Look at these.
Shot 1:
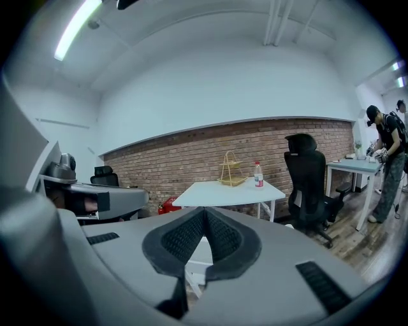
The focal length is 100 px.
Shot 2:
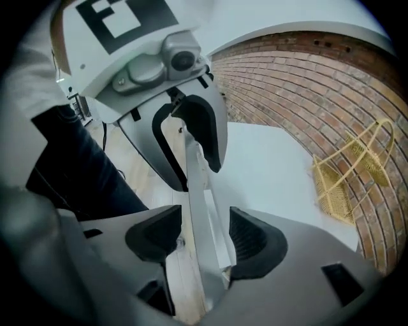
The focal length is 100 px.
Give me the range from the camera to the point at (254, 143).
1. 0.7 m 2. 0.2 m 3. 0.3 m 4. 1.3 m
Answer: 3.
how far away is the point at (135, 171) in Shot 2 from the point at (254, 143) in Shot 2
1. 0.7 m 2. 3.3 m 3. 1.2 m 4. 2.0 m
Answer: 3.
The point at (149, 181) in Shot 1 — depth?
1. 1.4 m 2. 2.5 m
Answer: 1.
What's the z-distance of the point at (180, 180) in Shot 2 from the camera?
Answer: 0.1 m
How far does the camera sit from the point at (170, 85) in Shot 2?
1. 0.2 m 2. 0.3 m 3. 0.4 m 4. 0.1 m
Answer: 4.
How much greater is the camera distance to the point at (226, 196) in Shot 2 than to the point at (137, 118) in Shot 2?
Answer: 0.1 m
